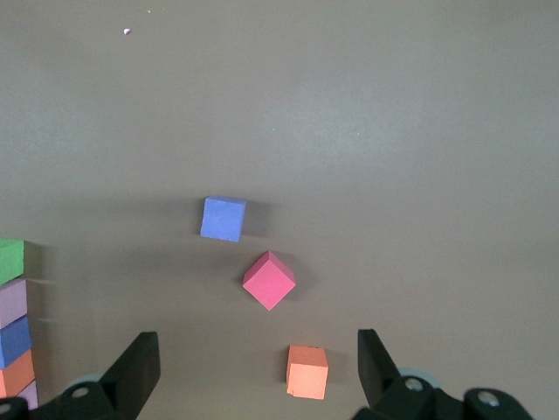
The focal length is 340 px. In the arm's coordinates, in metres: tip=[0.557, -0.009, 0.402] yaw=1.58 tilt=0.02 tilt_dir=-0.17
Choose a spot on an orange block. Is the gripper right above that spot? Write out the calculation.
Orange block: at (307, 365)
Where the gripper would land: (273, 213)
Gap right in the image ≈ 0.053 m
Gap up in the image ≈ -0.242 m
Image right, in the arm's axes = (cos(yaw), sin(yaw)) = (cos(1.58), sin(1.58)) = (-0.009, 1.000)
Image up, in the arm's axes = (-sin(yaw), cos(yaw)) = (-1.000, -0.009)
Move = gap right × image right + gap up × image up = 0.053 × (-0.009, 1.000) + (-0.242) × (-1.000, -0.009) = (0.242, 0.055) m
Goal = tip + move = (0.557, -0.009) + (0.242, 0.055) = (0.799, 0.046) m
Length of the move = √(0.242² + 0.055²) = 0.248 m
Lined up (within 0.02 m)? 0.248 ≥ 0.02, so no
